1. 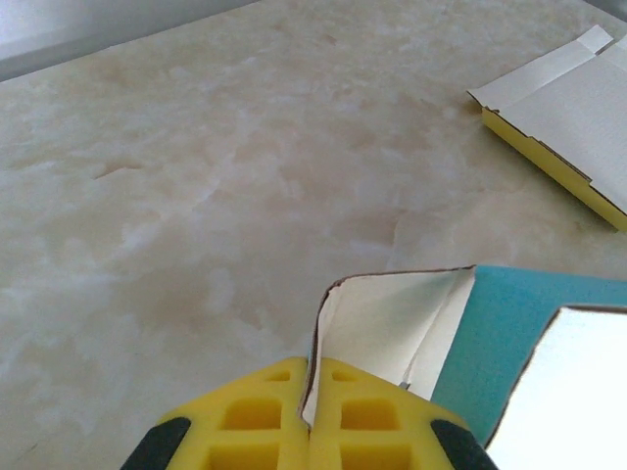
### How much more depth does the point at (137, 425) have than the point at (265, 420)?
9.1 cm

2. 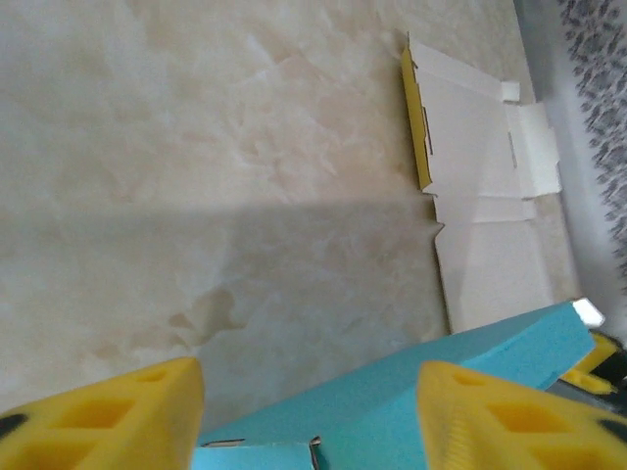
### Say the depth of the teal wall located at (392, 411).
11.4 cm

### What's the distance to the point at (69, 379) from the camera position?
17.2 cm

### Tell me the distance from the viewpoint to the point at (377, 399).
12.7 cm

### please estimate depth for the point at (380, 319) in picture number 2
30.2 cm

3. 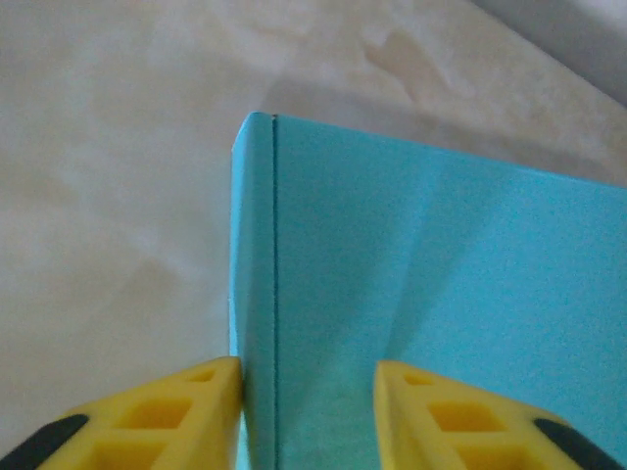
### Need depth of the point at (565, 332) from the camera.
11.8 cm

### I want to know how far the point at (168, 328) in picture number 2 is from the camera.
20.2 cm

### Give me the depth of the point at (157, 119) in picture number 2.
21.5 cm

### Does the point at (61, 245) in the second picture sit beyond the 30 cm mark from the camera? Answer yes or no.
no

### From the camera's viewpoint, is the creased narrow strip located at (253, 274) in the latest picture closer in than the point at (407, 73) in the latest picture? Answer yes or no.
yes

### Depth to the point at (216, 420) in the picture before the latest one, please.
20.9 cm

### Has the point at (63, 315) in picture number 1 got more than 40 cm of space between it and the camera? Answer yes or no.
no

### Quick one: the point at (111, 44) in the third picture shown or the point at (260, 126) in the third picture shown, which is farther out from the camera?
the point at (111, 44) in the third picture shown

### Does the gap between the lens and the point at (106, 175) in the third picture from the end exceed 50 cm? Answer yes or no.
no

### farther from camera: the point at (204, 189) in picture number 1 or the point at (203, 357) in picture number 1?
the point at (204, 189) in picture number 1

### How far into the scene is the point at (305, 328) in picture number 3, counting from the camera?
8.6 cm

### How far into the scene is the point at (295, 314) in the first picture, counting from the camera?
20.2 cm

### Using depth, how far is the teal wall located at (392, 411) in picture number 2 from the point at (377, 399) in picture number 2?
1.4 cm

